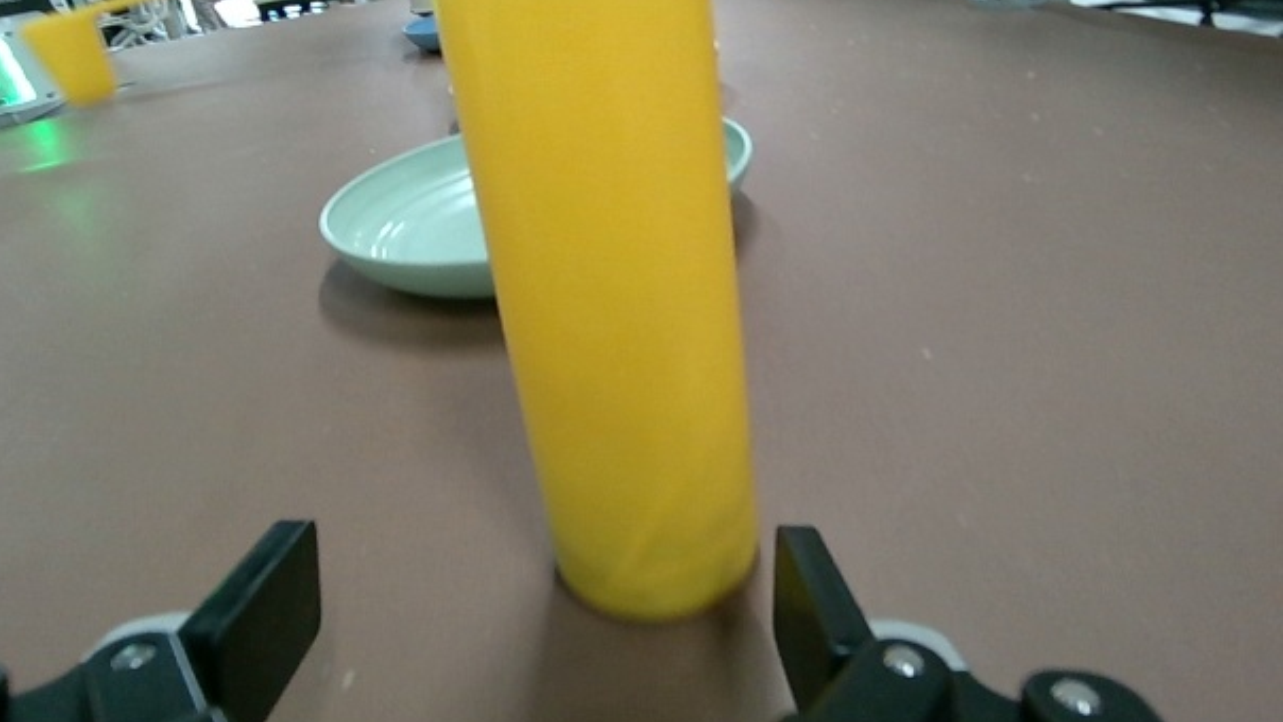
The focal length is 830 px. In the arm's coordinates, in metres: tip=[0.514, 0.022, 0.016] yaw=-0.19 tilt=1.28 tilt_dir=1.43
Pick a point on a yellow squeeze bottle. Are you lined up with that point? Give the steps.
Yellow squeeze bottle: at (572, 3)
Where the gripper would land, going straight down: (554, 545)
Gap right in the picture ≈ 0.023 m
Gap up in the picture ≈ -0.008 m (as if seen from straight overhead; perspective puts the point's pixel above the landing spot)
Picture right, in the arm's axes = (cos(yaw), sin(yaw)) = (cos(-0.19), sin(-0.19)) = (0.982, -0.189)
Picture up, in the arm's axes = (-sin(yaw), cos(yaw)) = (0.189, 0.982)
Move = gap right × picture right + gap up × picture up = 0.023 × (0.982, -0.189) + (-0.008) × (0.189, 0.982) = (0.021, -0.012) m
New position = tip + move = (0.514, 0.022) + (0.021, -0.012) = (0.535, 0.010) m
Length of the move = √(0.021² + (-0.012)²) = 0.024 m
Lined up (within 0.02 m)? 0.024 ≥ 0.02, so no
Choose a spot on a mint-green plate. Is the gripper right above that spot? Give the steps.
Mint-green plate: at (402, 221)
Where the gripper would land, going straight down: (554, 545)
Gap right in the picture ≈ -0.093 m
Gap up in the picture ≈ 0.256 m
Picture right, in the arm's axes = (cos(yaw), sin(yaw)) = (cos(-0.19), sin(-0.19)) = (0.982, -0.189)
Picture up, in the arm's axes = (-sin(yaw), cos(yaw)) = (0.189, 0.982)
Move = gap right × picture right + gap up × picture up = -0.093 × (0.982, -0.189) + 0.256 × (0.189, 0.982) = (-0.043, 0.269) m
New position = tip + move = (0.514, 0.022) + (-0.043, 0.269) = (0.471, 0.291) m
Length of the move = √((-0.043)² + 0.269²) = 0.272 m
Lined up (within 0.02 m)? 0.272 ≥ 0.02, so no
